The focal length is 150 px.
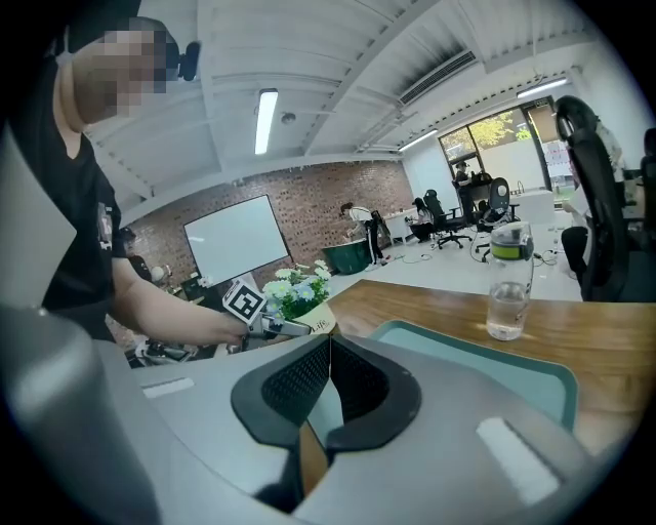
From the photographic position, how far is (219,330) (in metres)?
0.251

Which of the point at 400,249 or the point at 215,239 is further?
the point at 400,249

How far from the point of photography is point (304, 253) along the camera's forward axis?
3.129 metres

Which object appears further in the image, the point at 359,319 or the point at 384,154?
the point at 384,154

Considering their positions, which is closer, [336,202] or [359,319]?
[359,319]

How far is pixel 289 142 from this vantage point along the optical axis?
2673 mm

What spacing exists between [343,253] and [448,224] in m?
2.044

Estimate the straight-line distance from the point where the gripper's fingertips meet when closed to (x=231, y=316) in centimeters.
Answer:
25.7

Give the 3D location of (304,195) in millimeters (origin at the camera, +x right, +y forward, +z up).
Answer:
(-525, 3112, 1350)

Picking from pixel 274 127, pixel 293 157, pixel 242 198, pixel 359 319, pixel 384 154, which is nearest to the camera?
pixel 359 319

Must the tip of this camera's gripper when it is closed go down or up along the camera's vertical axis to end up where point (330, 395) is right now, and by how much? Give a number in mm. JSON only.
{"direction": "down", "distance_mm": 164}

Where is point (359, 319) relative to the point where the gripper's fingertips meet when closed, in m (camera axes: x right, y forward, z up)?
(0.085, 0.286, -0.108)

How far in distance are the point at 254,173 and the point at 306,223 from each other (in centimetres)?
144.5

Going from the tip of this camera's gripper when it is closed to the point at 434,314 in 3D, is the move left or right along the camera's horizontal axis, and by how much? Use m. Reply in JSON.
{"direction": "right", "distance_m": 0.240}

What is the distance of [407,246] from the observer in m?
3.465

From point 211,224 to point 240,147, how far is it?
5.101 ft

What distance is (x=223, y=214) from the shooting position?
1753mm

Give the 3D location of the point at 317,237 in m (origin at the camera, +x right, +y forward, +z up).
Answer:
(-0.266, 3.253, 0.463)

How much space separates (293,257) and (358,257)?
1.275 metres

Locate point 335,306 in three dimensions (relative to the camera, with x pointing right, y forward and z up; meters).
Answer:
(0.020, 0.506, -0.158)

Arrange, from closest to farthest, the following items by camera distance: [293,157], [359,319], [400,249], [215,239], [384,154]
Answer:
[359,319] < [215,239] < [293,157] < [400,249] < [384,154]

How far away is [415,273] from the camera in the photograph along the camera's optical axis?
2.077m

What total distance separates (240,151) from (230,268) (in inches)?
83.63

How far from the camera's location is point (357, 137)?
10.584 feet

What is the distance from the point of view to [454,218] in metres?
2.401

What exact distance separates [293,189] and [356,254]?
185.6 cm

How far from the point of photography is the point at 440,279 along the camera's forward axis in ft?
5.455
